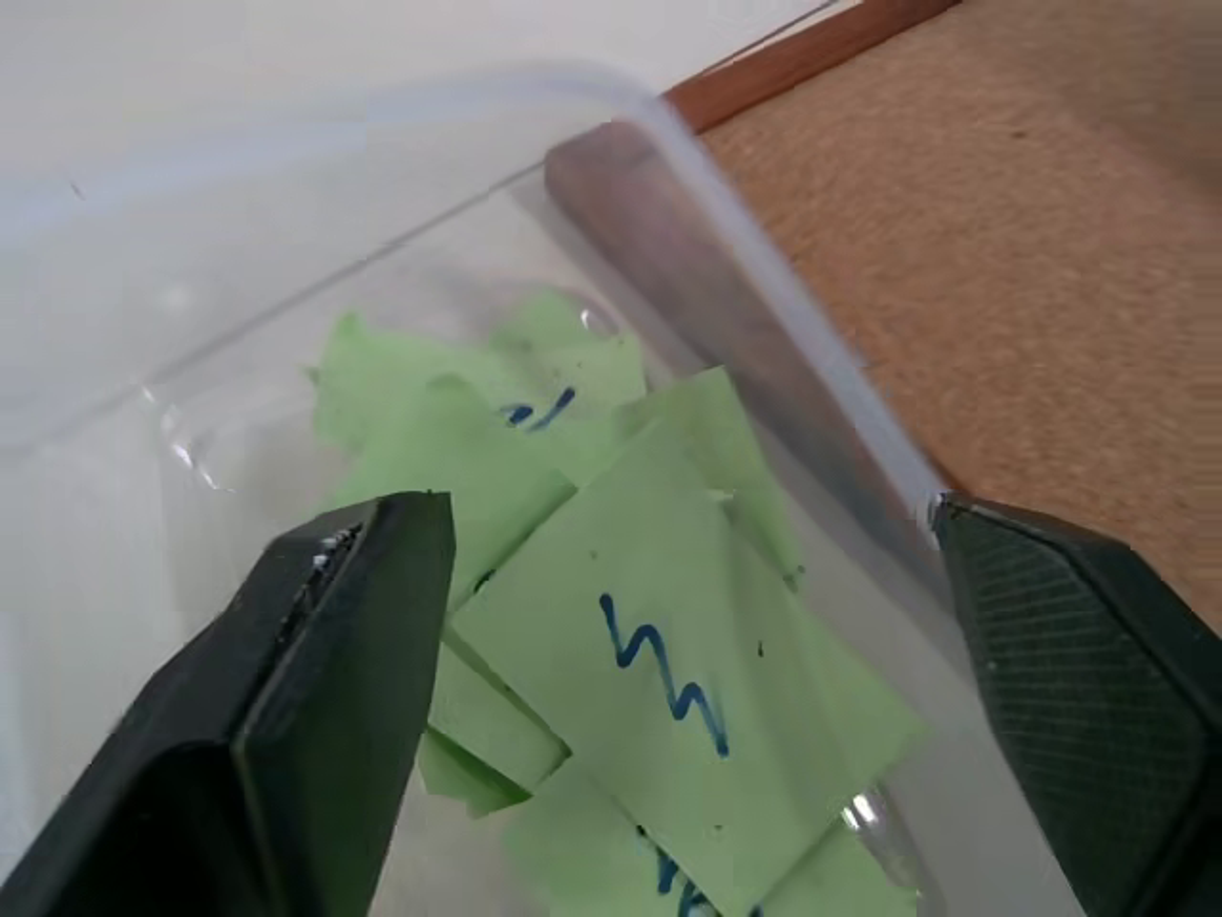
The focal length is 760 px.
How wide is the green note at [812, 726], so I know how far to open the claw? [meters]
About 0.050 m.

